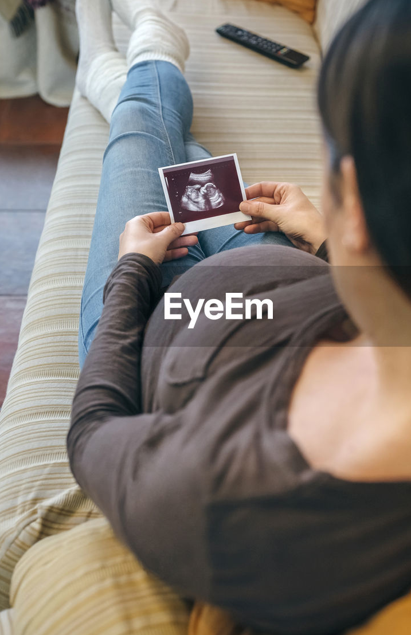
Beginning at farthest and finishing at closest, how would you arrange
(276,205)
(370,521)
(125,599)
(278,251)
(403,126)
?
(276,205) > (278,251) > (125,599) > (370,521) > (403,126)

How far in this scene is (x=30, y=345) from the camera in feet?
3.11

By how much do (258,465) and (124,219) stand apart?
0.61 m

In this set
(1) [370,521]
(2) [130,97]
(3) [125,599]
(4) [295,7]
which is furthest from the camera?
(4) [295,7]

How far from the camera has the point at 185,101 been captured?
1.24 meters

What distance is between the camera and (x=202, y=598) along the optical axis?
52 cm

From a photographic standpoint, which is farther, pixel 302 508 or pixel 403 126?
pixel 302 508

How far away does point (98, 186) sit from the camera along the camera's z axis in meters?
1.24

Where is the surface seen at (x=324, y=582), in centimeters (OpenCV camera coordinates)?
(10, 22, 47)

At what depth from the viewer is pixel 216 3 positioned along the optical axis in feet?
5.70

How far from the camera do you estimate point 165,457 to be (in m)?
0.52

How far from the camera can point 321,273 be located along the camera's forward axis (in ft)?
2.49

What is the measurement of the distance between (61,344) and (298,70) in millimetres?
1085

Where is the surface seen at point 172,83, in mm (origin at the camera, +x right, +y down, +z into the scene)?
(-75, -530, 1232)

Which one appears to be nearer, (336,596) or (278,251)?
(336,596)

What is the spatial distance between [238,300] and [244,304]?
2 cm

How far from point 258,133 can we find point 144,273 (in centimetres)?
70

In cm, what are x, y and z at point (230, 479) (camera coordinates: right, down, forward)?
(2, 14, 48)

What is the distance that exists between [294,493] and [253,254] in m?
0.40

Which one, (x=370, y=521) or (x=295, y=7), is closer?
(x=370, y=521)

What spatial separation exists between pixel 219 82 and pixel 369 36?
3.98 ft

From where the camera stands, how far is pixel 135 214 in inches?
38.2

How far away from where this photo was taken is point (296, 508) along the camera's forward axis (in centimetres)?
46
